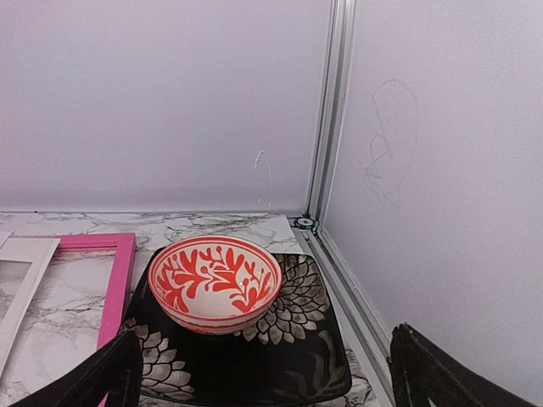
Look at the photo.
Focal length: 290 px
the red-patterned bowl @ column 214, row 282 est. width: 11cm
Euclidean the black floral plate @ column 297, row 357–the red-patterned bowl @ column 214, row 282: 11cm
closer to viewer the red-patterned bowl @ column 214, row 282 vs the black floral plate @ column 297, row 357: the black floral plate
